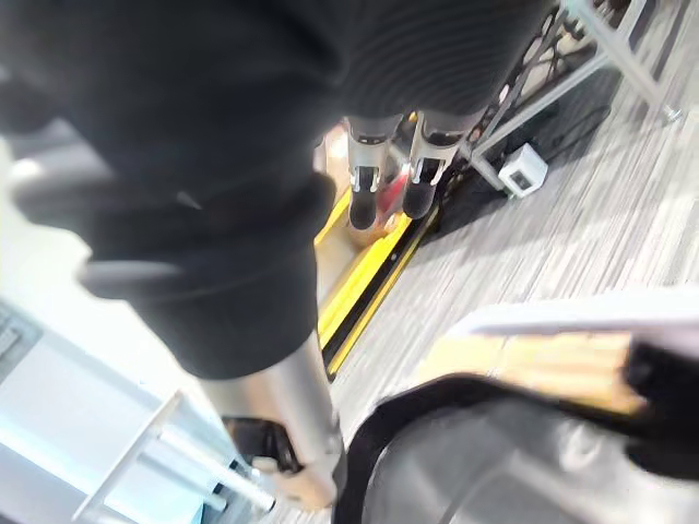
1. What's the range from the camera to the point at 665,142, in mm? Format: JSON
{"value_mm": 823}
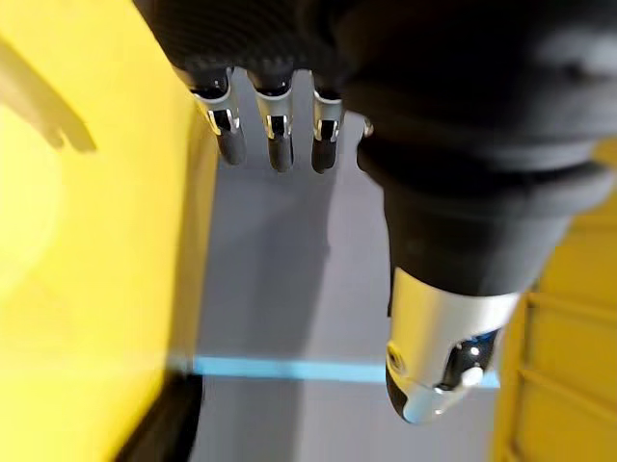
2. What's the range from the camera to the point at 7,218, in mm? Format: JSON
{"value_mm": 147}
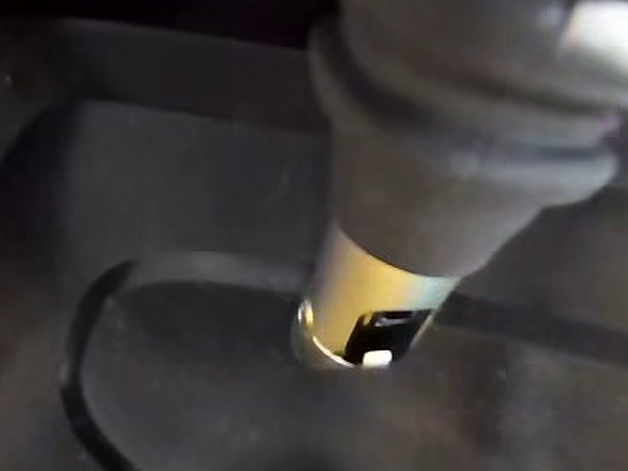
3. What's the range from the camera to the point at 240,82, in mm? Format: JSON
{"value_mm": 167}
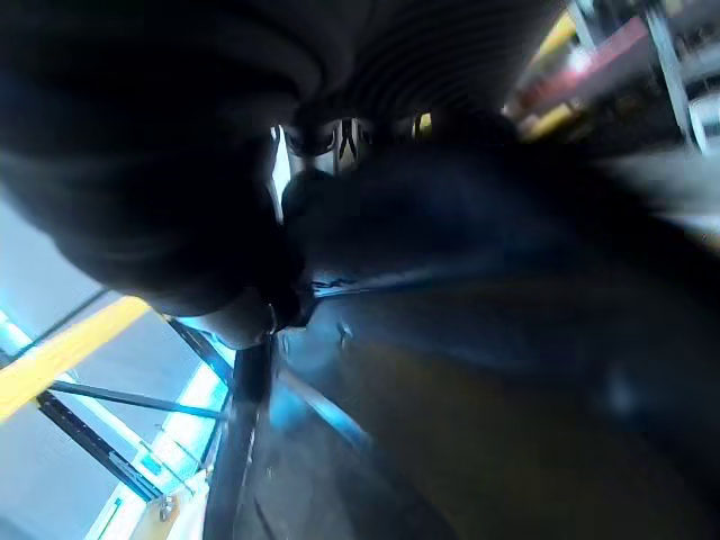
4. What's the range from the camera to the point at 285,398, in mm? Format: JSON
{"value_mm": 114}
